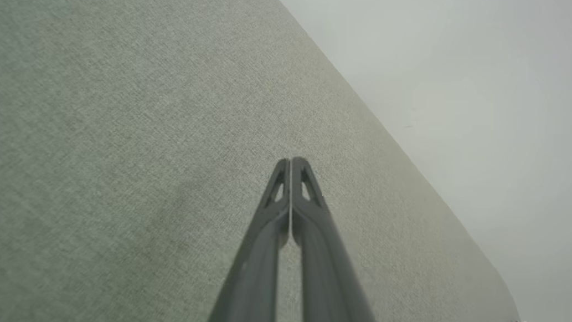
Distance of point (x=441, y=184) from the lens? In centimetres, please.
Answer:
About 71.4 cm from the camera.
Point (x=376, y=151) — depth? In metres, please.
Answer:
Roughly 0.357 m from the viewpoint.
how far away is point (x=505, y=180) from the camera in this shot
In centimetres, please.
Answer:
Maybe 65.8 cm.
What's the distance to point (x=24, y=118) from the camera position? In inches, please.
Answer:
Point (x=24, y=118) sits about 4.7 in away.
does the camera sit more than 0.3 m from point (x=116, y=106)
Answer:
No
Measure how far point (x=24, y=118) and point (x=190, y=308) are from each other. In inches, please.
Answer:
The distance is about 4.7 in.
